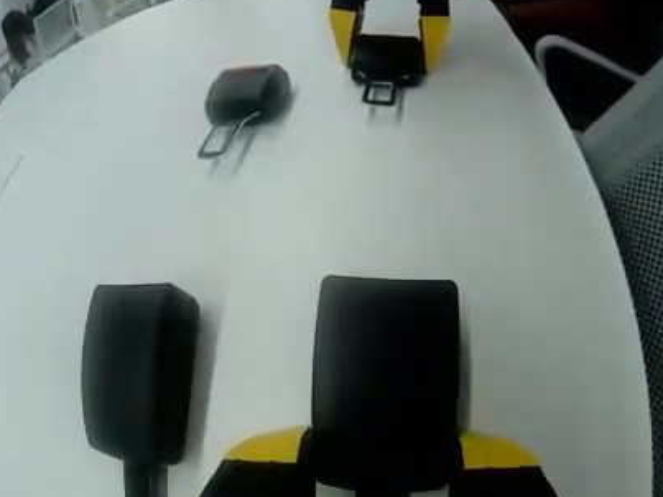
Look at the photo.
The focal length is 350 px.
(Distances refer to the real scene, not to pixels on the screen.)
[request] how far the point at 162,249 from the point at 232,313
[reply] 6.0 centimetres
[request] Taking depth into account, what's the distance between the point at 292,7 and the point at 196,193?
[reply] 30.1 centimetres
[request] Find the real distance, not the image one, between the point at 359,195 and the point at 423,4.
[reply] 15.6 centimetres
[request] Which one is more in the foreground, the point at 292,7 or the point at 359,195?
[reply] The point at 359,195
